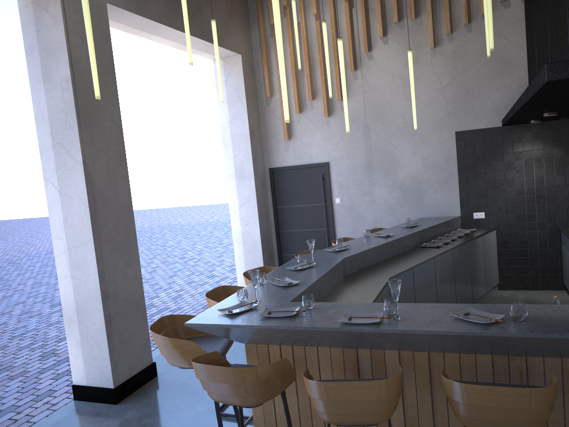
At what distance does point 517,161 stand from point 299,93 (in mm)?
3328

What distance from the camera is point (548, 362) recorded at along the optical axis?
2.63 metres

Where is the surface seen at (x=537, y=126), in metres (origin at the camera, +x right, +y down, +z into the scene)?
(3.38, -1.16, 6.59)

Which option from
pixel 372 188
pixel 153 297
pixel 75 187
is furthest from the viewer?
pixel 153 297

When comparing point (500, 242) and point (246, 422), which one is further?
point (500, 242)

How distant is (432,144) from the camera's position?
7.12 metres

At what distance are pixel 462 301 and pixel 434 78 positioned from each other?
314 centimetres

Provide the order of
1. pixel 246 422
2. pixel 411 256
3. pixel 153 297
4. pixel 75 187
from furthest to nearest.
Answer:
1. pixel 153 297
2. pixel 411 256
3. pixel 75 187
4. pixel 246 422

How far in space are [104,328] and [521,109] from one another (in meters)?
4.05

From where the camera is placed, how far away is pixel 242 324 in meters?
3.06

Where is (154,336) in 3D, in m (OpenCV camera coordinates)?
(-0.88, 0.82, 3.32)

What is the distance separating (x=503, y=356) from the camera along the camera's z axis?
271 cm

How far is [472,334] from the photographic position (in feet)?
8.40

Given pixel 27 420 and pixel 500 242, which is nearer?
pixel 27 420

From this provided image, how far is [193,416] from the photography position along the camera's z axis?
4.24m

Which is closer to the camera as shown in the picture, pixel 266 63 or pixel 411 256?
pixel 411 256

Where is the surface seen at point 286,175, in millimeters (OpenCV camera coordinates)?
(32, -609, 8000)

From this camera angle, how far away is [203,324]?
10.4ft

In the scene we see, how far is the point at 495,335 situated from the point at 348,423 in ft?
2.87

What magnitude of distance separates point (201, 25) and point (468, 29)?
143 inches

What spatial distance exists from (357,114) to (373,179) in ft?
3.33

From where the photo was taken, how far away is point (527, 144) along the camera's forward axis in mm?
6662

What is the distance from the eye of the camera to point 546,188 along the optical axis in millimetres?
6643
